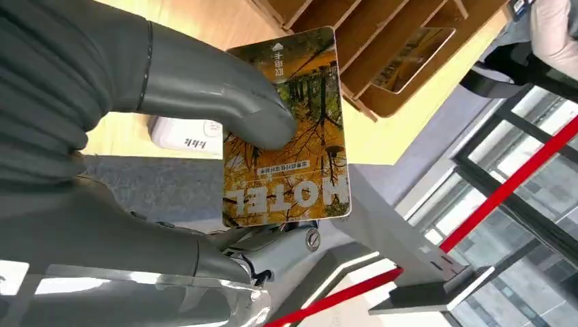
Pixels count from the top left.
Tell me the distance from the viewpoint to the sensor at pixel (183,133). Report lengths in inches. approx. 11.0 in
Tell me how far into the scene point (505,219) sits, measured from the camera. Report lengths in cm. approx. 294.0 cm
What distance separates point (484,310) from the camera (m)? approx. 3.059 m
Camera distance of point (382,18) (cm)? approx. 20.9 cm
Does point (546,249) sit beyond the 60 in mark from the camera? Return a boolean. true
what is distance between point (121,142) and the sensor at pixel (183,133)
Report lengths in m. approx. 0.061 m
